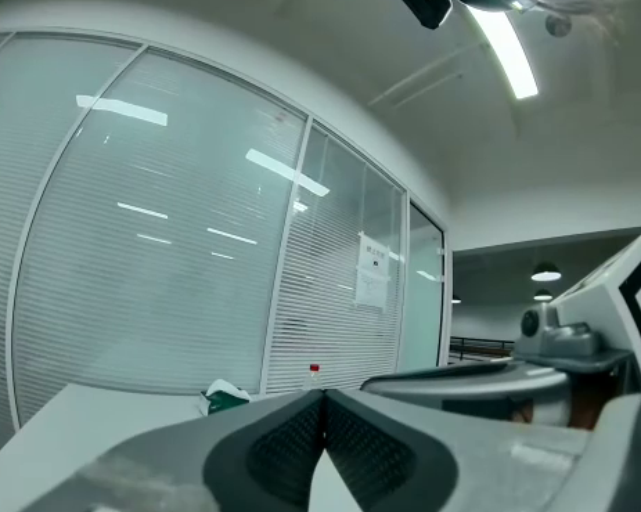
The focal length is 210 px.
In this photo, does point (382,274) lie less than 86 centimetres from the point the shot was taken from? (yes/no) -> no
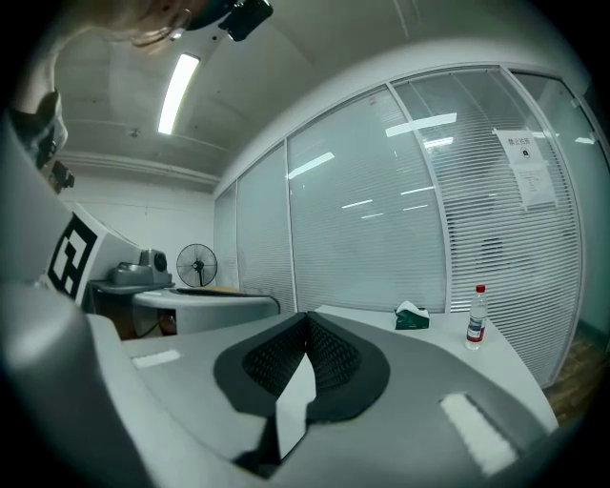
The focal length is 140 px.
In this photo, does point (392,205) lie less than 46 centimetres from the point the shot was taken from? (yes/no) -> no
